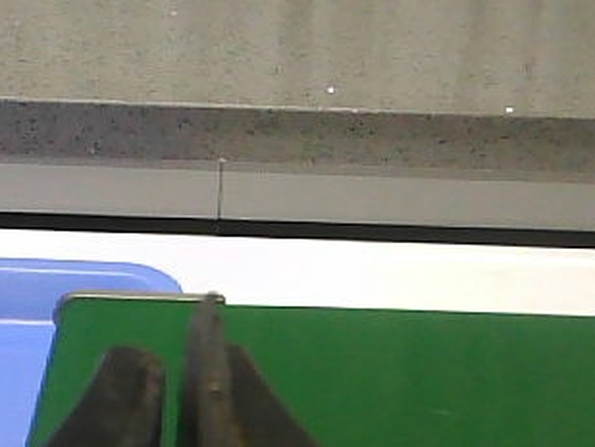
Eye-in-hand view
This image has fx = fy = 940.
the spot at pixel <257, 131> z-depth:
0.601 meters.
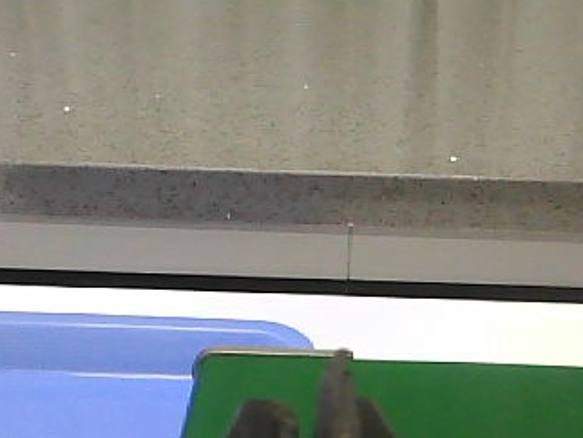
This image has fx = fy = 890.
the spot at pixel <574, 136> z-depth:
0.670 meters.
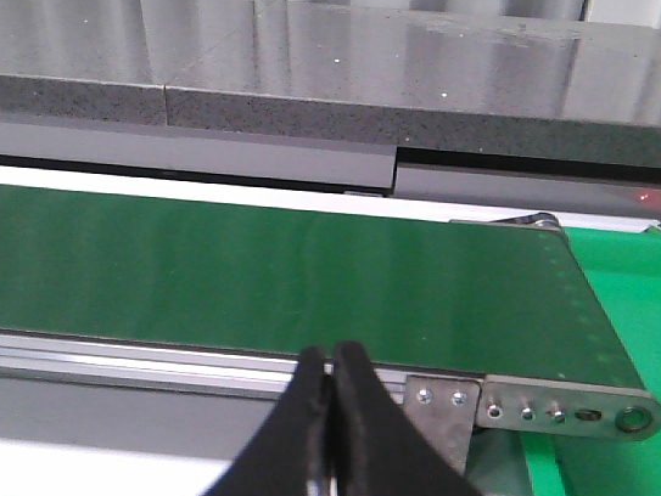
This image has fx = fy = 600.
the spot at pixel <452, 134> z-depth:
0.553 meters.
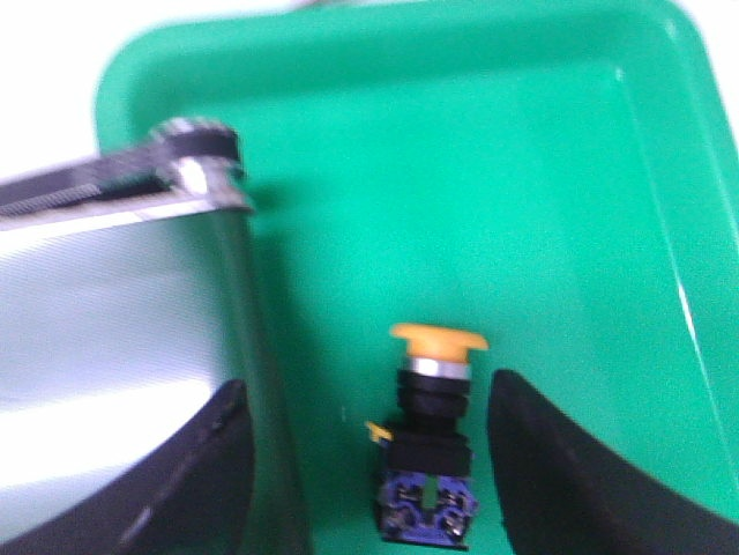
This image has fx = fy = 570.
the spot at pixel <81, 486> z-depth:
0.156 meters.
